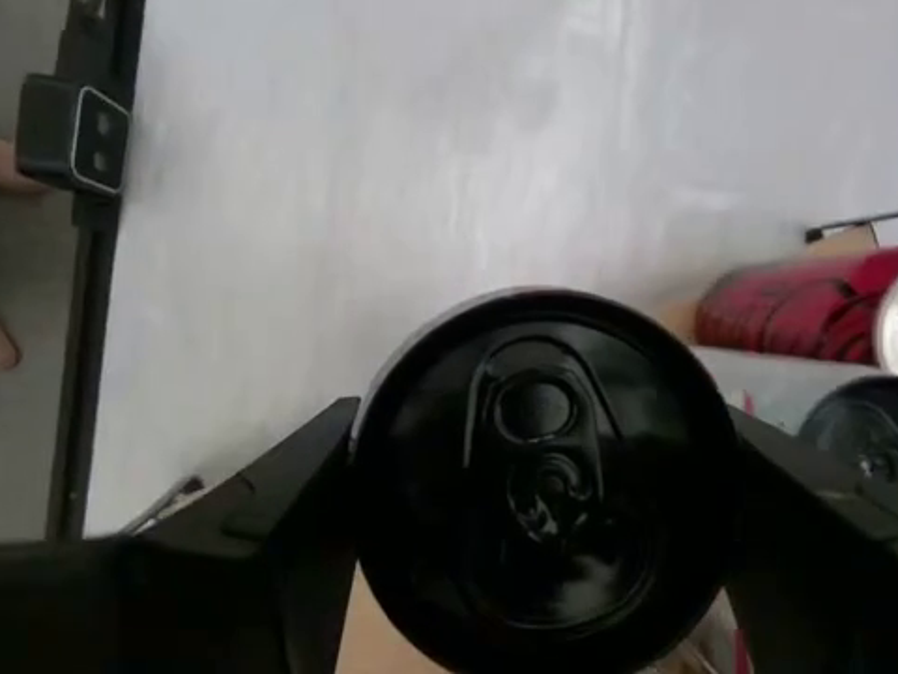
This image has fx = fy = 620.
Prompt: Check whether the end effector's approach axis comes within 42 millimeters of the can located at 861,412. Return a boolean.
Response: false

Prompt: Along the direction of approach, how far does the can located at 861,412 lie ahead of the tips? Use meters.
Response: ~0.058 meters

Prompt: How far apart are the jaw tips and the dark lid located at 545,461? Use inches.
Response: ~0.8 inches

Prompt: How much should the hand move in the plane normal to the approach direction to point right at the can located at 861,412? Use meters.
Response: right: 0.099 meters; down: 0.025 meters

